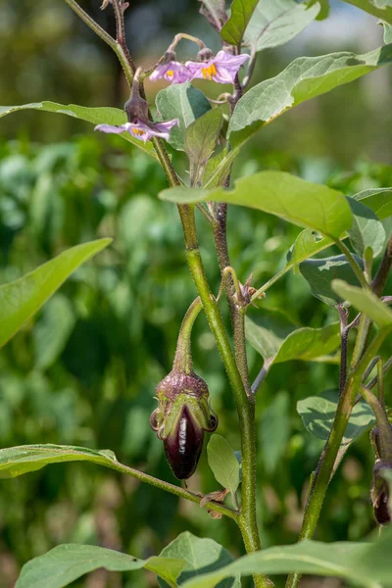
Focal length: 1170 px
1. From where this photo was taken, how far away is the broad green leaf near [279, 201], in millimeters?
510 millimeters
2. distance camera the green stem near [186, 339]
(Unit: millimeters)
615 millimeters
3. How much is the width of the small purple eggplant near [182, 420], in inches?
1.4 inches
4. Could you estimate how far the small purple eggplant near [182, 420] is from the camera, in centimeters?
59.9 centimeters
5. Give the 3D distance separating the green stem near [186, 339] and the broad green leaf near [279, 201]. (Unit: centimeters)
13.0 centimeters
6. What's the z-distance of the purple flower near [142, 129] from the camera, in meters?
0.558 meters
